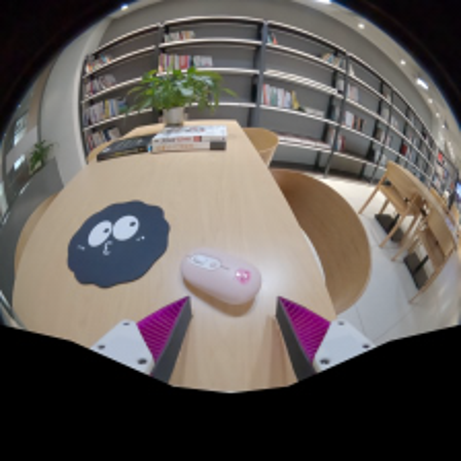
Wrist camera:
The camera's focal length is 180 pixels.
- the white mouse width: 2 inches
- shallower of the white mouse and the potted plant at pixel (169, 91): The white mouse
